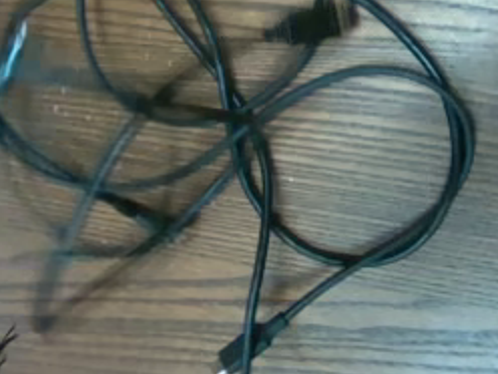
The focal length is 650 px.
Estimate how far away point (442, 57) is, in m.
0.269
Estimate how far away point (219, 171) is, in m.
0.309
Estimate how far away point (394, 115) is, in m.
0.278
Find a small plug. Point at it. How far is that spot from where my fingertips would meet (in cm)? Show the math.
Where the fingertips would meet: at (322, 352), depth ≈ 9.5 cm
Small plug: at (314, 25), depth ≈ 28.4 cm
Ahead = object depth - fingertip depth = 28.4 - 9.5 = 18.9 cm
Right of the fingertips ≈ -0.4 cm
Down from the fingertips ≈ -7.3 cm
Straight-line distance = √(ahead² + right² + down²) = √(18.9² + (-0.4)² + (-7.3)²) = 20.3 cm
